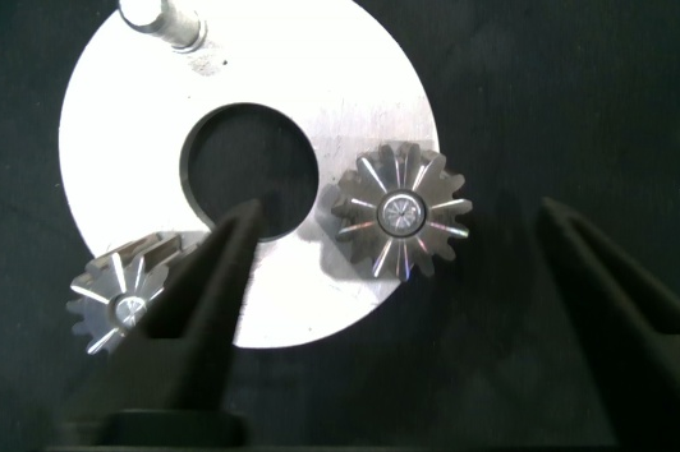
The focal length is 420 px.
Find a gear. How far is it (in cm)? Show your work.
Location: (396, 206)
Edges: (401, 143), (401, 280)
Size in the image = 280 - 143 = 137 px
Actual size ≈ 4.2 cm
Depth = focal length × actual size / size in the image = 420 × 4.2 / 137 = 12.9 cm
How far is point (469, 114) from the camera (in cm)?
15.0
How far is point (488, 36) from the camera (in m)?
0.14
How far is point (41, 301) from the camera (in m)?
0.17
